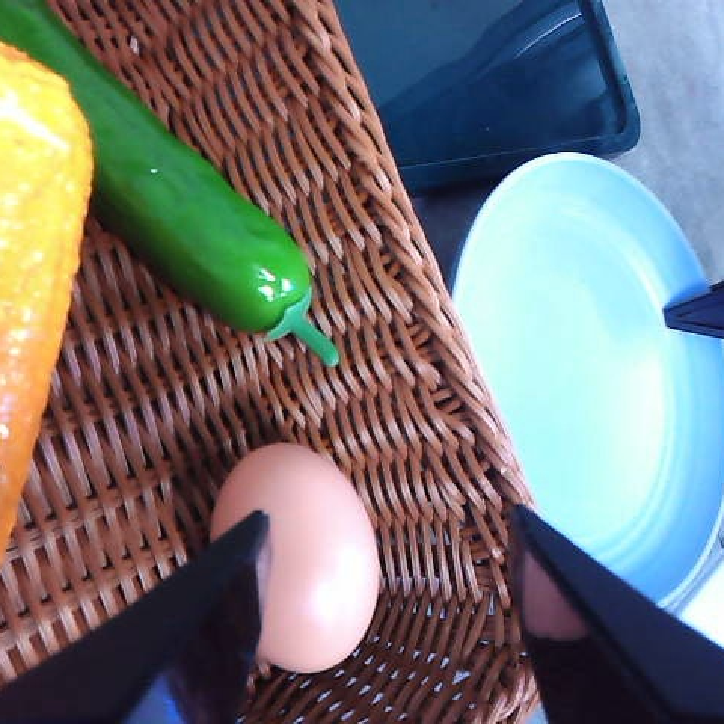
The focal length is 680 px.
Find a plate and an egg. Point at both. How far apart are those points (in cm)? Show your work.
Plate: pixel (616, 403), depth ≈ 35.0 cm
Egg: pixel (322, 587), depth ≈ 17.3 cm
Offset across the image ≈ 13.5 cm
Depth offset = 35.0 - 17.3 = 17.7 cm
Total distance = sqrt(offset across the image^2 + depth offset^2) = sqrt(13.5^2 + 17.7^2) = 22.3 cm
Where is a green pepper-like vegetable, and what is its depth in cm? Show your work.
Location: (210, 242)
Edges: (98, 216), (174, 136)
Size in pixels = sqrt((174 - 98)^2 + (216 - 136)^2) = 110 px
True size ≈ 3.0 cm
Depth = focal length * true size / size in pixels = 680 * 3.0 / 110 = 18.5 cm
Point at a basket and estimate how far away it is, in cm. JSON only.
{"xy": [163, 395], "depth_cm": 20.2}
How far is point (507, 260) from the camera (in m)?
0.318
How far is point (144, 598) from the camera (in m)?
0.092
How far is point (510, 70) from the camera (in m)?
0.345
